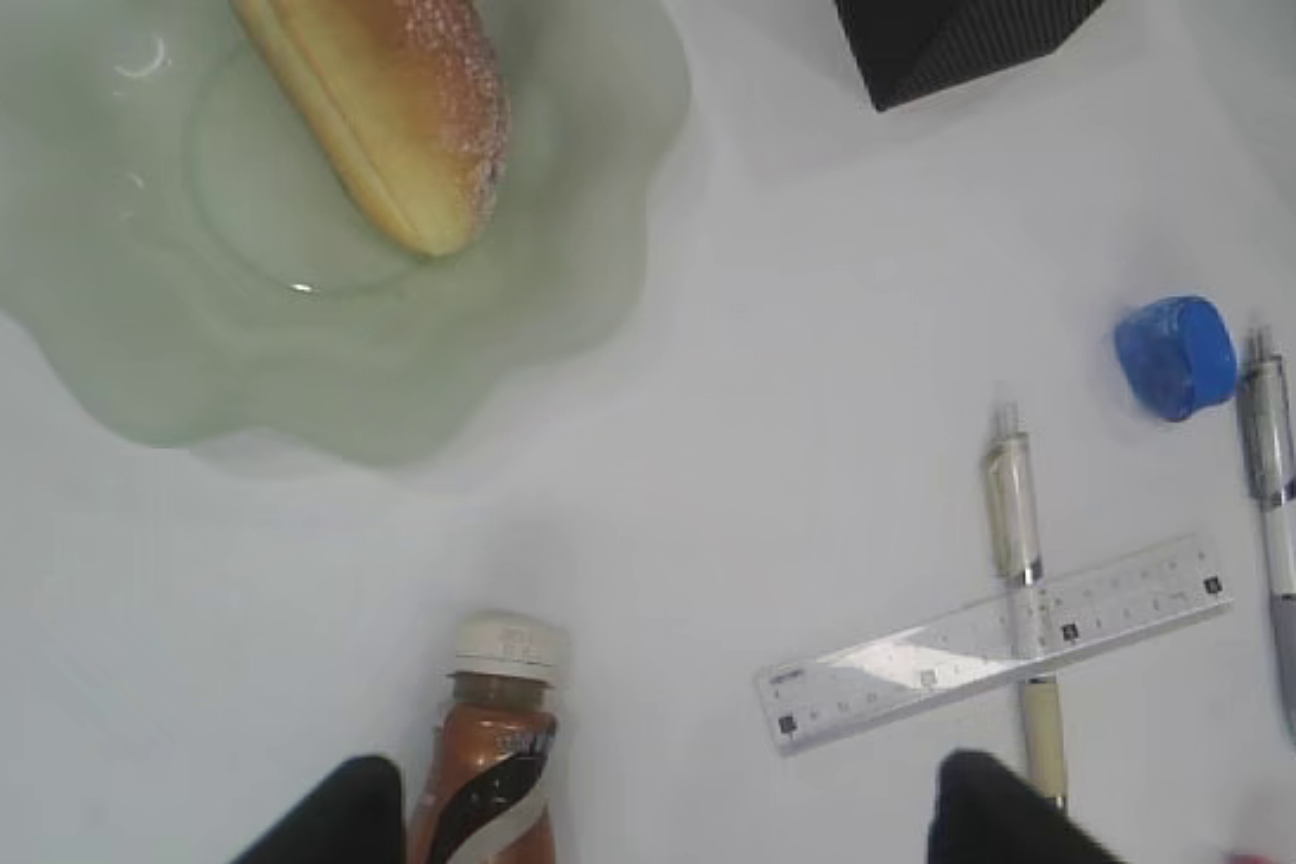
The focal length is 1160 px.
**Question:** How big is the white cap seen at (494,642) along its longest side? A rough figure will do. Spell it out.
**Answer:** three centimetres

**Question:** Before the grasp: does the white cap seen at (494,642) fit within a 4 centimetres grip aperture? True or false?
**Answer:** true

